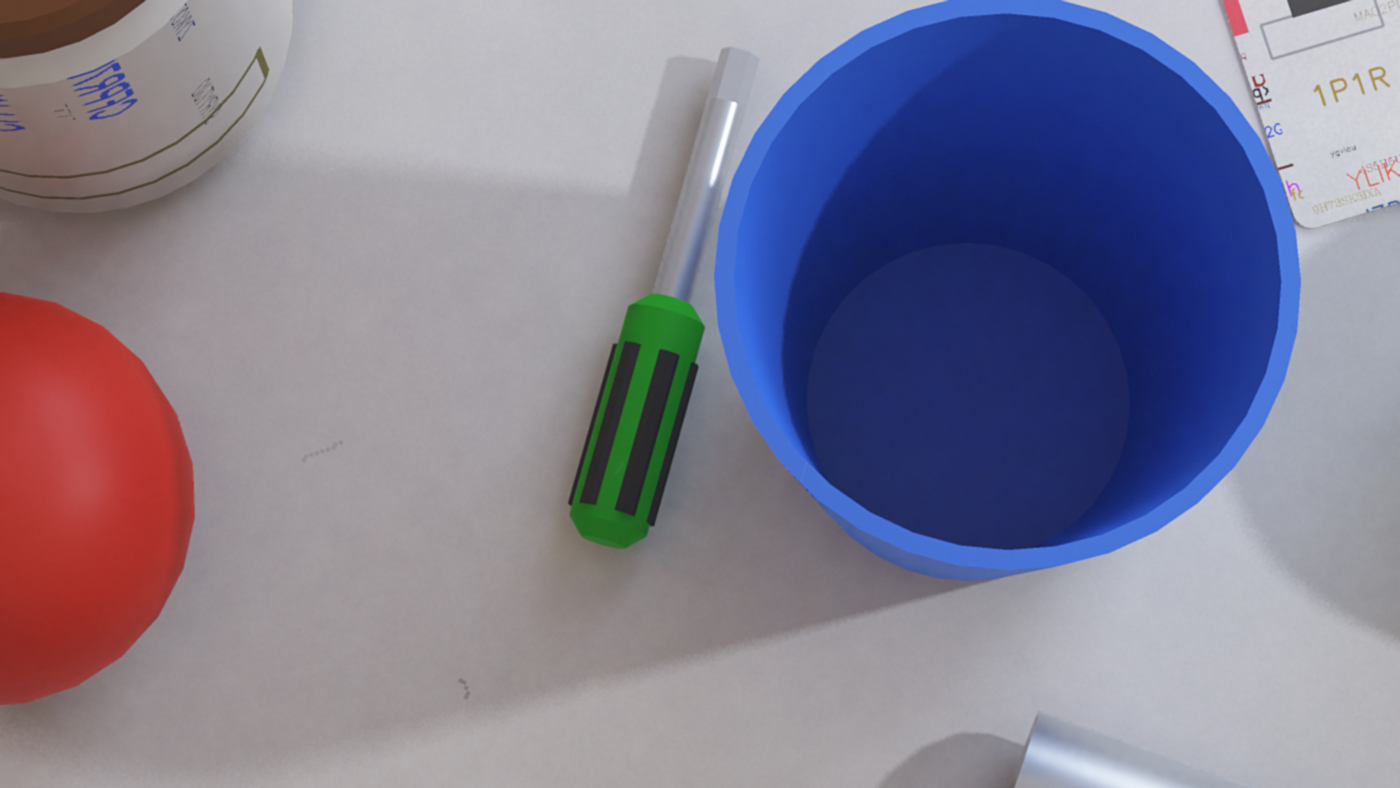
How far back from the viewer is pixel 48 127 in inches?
29.43

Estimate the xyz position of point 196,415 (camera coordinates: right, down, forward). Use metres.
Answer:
(-0.089, 0.004, 0.810)

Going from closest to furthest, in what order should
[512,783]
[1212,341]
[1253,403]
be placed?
1. [1253,403]
2. [1212,341]
3. [512,783]

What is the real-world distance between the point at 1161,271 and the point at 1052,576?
6.6 cm

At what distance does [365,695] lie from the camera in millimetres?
802

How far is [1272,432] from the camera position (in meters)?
0.810

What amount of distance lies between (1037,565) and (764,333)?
72 millimetres

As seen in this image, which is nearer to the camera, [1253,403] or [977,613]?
[1253,403]

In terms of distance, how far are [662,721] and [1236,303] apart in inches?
5.37

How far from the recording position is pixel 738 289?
0.707 m

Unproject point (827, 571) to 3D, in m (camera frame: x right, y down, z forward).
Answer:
(0.022, 0.031, 0.805)

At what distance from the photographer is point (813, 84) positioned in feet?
2.318

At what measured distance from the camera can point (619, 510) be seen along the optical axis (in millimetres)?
792

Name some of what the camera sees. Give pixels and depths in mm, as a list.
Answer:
- cup [1006, 285]: 810 mm

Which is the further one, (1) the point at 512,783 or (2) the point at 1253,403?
(1) the point at 512,783

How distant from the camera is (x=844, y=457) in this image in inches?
31.69

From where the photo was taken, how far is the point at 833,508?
2.280 feet

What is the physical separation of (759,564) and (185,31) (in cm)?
14.6
